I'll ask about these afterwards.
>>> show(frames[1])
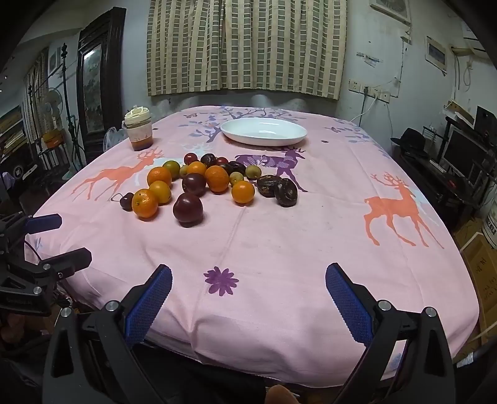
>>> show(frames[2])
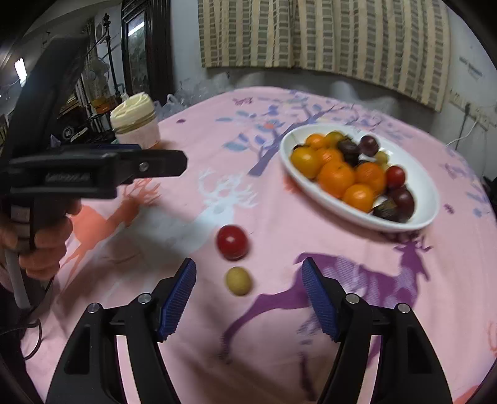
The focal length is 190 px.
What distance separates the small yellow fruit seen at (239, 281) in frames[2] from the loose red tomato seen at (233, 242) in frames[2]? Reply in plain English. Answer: Best guess: 3.5 cm.
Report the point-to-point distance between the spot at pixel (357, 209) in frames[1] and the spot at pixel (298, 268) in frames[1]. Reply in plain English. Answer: Around 16.9 cm, point to point.
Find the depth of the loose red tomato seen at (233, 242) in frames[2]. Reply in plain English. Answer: Roughly 16.3 cm from the viewpoint.
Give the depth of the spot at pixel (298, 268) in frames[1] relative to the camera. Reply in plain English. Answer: About 19.1 cm from the camera.
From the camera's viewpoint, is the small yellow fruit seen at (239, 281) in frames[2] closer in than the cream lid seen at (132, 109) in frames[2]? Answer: Yes
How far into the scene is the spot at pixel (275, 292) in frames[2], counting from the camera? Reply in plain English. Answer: It's about 14.9 cm away.
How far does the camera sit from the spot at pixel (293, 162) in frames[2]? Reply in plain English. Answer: 22.0 cm, roughly.
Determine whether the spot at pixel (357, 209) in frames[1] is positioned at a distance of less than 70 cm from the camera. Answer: Yes
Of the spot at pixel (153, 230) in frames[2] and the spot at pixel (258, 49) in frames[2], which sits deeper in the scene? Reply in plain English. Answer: The spot at pixel (258, 49) in frames[2] is further.
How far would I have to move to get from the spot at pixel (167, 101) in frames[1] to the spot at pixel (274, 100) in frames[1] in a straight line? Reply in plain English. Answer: My estimate is 85.2 cm.
